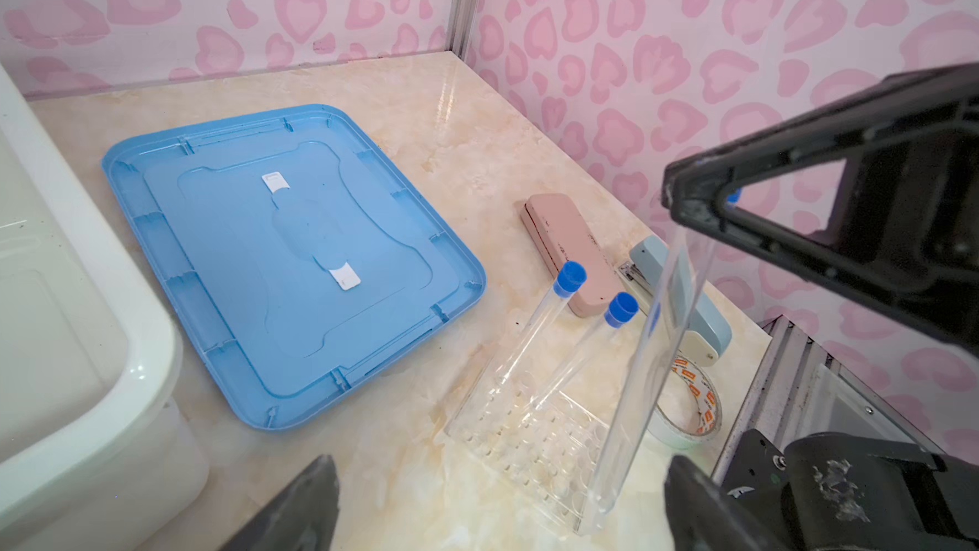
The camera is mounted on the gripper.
Input: Is the gripper's horizontal pixel coordinate larger or smaller than the tape roll's, when x is measured from the right edge of the camera image?
Output: Larger.
Input: Suppose the image is rotated 180 degrees. Which of the tape roll or the grey stapler would end up nearer the bottom edge?
Output: The grey stapler.
Input: If the photo were a map with north at the top, would the grey stapler be north of the tape roll?
Output: Yes.
Input: Which side of the image centre is crowded by the tape roll, left or right?
Output: Right.
Input: Which side edge of the image, right or left, would the grey stapler reach if pushed sideways along the longest route out?
Output: Left.
